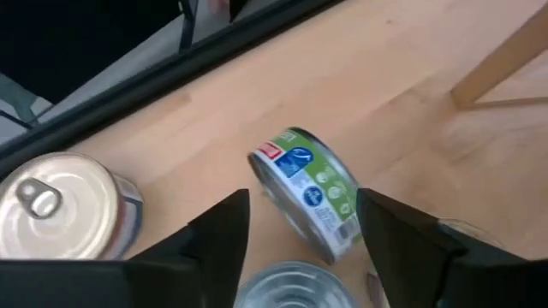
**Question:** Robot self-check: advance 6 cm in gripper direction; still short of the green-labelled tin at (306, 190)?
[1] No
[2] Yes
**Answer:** 1

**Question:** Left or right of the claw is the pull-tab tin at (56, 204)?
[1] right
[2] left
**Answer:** 2

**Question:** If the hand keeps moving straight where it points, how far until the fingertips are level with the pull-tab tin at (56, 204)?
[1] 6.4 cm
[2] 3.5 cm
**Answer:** 1

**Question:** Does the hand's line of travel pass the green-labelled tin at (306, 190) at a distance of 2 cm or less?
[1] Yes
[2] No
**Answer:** 1

